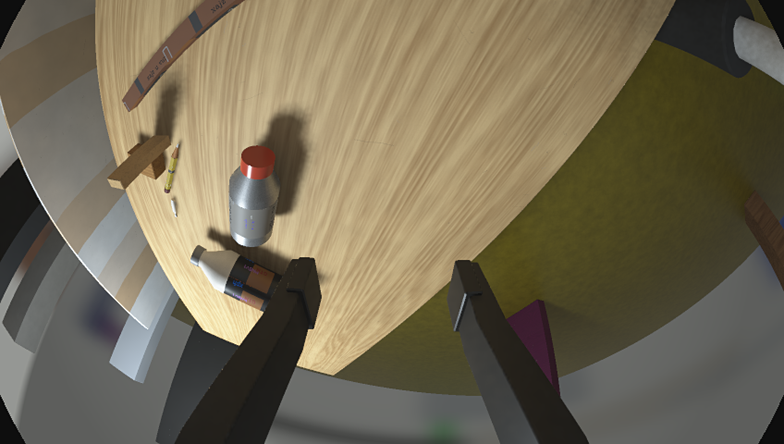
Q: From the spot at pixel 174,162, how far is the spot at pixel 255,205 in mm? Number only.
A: 143
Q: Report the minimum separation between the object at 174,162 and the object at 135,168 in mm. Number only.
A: 8
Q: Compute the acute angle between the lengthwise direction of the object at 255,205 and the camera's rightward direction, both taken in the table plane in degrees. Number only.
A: 64
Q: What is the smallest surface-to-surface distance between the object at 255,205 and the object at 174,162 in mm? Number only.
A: 90
